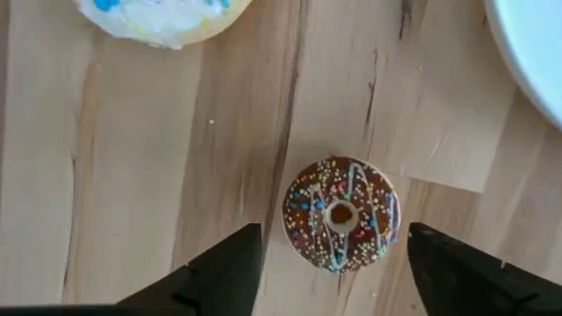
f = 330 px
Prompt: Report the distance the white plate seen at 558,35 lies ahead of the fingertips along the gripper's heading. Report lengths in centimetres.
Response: Estimated 4.1 cm.

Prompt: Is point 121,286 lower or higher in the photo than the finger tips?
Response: In the photo, point 121,286 appears lower than the finger tips.

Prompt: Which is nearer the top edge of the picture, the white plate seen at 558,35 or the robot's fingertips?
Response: The white plate seen at 558,35 is closer to the top edge than the robot's fingertips.

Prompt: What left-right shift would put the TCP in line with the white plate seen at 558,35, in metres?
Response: It comes to 0.087 m right.

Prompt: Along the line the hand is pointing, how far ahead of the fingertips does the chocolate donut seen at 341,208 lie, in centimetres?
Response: About 1.9 cm along the axis.

